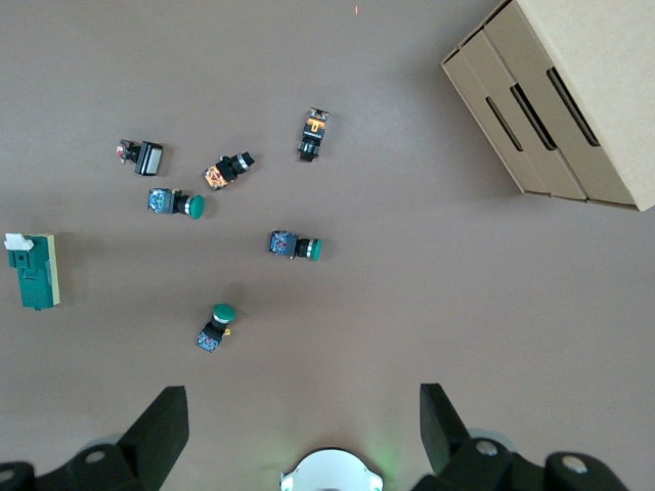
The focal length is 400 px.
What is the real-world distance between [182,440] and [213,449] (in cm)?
68.0

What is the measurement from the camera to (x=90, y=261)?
0.660m

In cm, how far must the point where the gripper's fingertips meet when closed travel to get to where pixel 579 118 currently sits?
37.5

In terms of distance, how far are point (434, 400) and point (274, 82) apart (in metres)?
0.568

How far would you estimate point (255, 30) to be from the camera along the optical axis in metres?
0.584

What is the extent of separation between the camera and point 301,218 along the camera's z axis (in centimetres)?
64.1

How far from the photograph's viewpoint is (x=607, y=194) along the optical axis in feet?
1.366

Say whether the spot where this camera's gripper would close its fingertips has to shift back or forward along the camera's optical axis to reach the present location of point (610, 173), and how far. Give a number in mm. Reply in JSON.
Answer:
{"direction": "forward", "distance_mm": 224}

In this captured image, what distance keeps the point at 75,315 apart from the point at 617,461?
1015 millimetres

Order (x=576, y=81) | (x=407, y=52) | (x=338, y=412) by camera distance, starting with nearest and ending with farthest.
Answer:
1. (x=576, y=81)
2. (x=407, y=52)
3. (x=338, y=412)

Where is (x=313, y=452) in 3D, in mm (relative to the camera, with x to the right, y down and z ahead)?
(-30, 379, 726)

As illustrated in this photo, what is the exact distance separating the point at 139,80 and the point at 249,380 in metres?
0.523

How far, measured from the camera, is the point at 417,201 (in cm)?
63.4

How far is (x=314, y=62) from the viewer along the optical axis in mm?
593

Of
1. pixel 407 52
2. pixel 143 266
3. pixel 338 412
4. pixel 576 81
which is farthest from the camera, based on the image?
pixel 338 412

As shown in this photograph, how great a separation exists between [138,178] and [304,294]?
326 mm

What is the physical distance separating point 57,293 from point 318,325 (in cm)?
44.6

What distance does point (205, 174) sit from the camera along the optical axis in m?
0.628

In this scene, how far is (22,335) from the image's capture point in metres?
0.688

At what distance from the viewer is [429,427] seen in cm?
13.5

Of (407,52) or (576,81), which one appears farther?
(407,52)

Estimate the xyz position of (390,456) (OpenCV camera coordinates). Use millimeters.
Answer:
(112, 390, 731)

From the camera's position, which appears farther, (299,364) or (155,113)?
(299,364)

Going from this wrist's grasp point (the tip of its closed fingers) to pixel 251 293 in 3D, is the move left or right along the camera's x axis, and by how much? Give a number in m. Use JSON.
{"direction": "left", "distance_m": 0.122}

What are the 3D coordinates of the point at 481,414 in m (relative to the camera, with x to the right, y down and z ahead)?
(0.274, 0.304, 0.712)

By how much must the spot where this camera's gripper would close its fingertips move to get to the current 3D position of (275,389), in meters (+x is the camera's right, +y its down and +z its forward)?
(-0.086, 0.194, 0.541)
